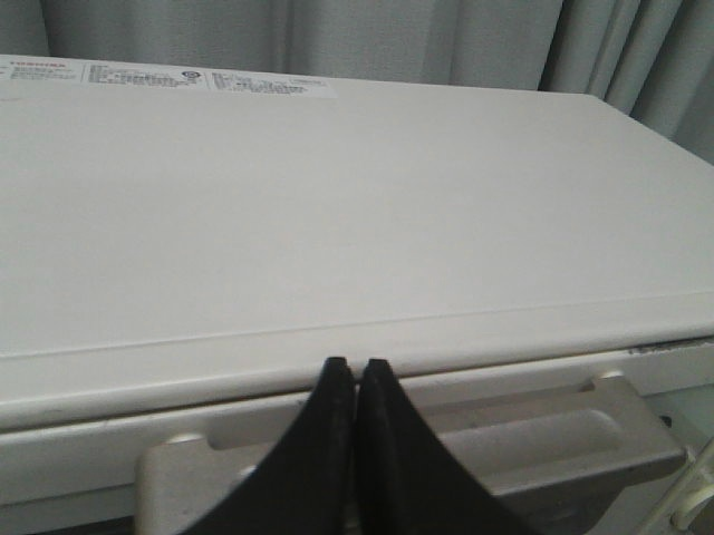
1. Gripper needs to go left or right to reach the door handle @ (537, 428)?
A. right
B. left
A
